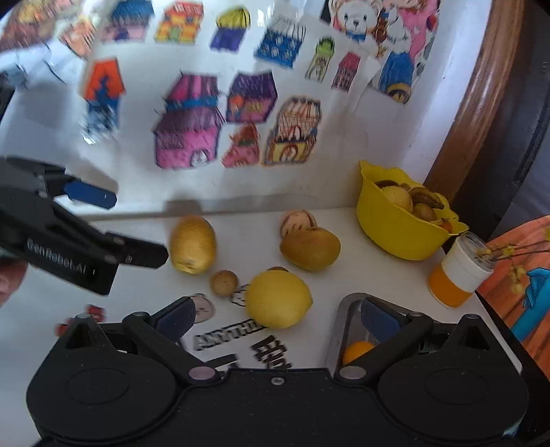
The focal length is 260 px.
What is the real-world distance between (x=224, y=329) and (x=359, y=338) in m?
0.141

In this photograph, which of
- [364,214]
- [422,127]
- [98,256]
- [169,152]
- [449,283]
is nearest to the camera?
[98,256]

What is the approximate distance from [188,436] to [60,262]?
111 millimetres

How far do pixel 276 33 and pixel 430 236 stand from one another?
327 millimetres

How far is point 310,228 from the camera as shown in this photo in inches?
11.82

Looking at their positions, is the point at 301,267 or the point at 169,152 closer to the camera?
the point at 169,152

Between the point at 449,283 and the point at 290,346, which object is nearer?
the point at 290,346

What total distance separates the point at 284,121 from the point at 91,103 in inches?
8.77

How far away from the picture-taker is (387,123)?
1.298 ft

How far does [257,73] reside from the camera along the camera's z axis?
0.234 metres

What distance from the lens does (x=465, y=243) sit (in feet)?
0.995

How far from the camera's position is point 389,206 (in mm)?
333

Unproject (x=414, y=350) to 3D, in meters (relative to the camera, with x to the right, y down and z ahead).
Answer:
(0.044, 0.036, 0.068)

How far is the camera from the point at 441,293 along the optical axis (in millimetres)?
330

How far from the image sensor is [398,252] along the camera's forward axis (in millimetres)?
371

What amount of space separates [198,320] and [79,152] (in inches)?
8.22

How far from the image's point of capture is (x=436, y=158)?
0.427 meters

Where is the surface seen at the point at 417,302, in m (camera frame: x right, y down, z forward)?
(0.200, 0.094, 0.322)

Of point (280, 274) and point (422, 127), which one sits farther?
point (422, 127)

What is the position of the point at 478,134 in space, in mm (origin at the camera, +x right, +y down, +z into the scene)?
(374, -192, 342)

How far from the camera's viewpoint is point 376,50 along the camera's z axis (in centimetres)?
27.9

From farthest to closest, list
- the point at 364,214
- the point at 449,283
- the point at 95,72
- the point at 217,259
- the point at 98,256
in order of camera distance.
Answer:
1. the point at 364,214
2. the point at 449,283
3. the point at 217,259
4. the point at 95,72
5. the point at 98,256

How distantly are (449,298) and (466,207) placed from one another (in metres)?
0.370
